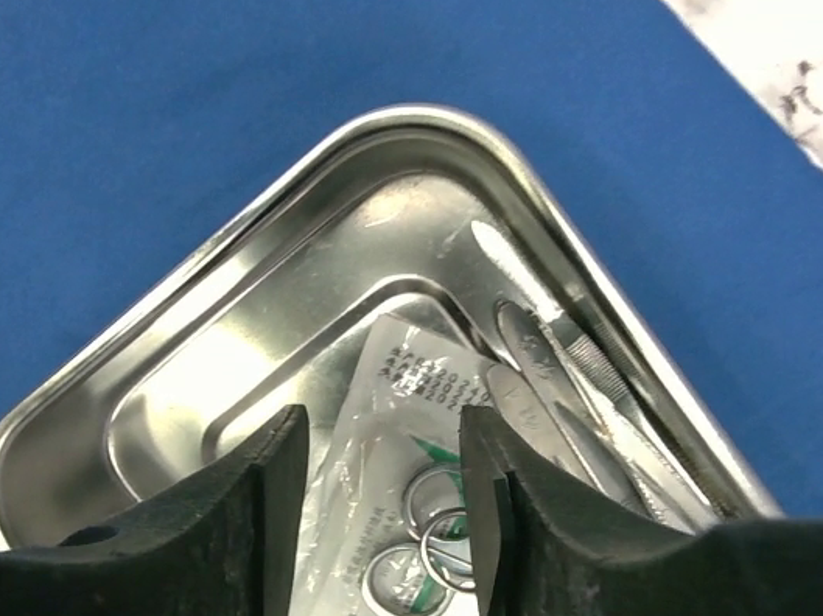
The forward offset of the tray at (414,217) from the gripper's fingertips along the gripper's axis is 0.057m.
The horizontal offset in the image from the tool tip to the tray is 0.008m right.
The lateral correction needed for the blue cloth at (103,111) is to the left.
